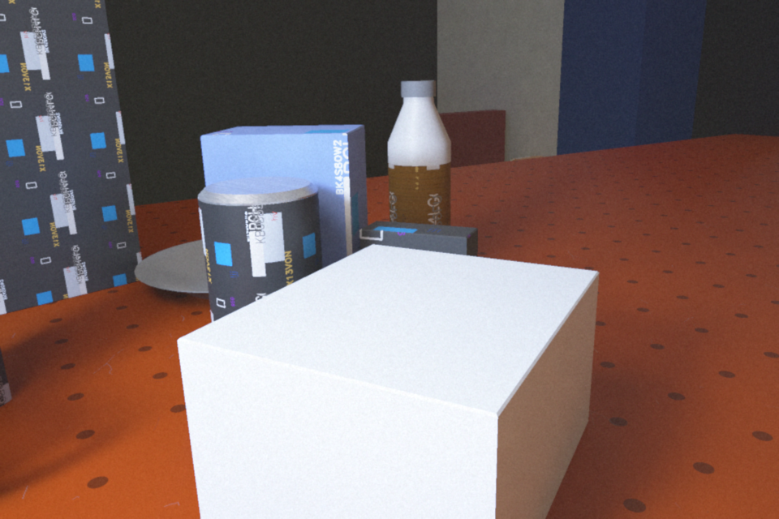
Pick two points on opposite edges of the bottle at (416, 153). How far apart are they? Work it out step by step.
Real size ≈ 5.4 cm
Endpoints: (388, 153), (449, 153)
Size in pixels = 449 - 388 = 61 px
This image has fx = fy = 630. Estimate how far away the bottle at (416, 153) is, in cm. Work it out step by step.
Depth = focal length * real size / size in pixels = 630 * 5.4 / 61 = 55.8 cm
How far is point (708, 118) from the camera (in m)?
1.735
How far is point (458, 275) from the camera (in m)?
0.308
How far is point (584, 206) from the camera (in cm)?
85.0
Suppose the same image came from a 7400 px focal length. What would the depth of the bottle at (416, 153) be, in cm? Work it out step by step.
Depth = focal length * real size / size in pixels = 7400 * 5.4 / 61 = 655.1 cm
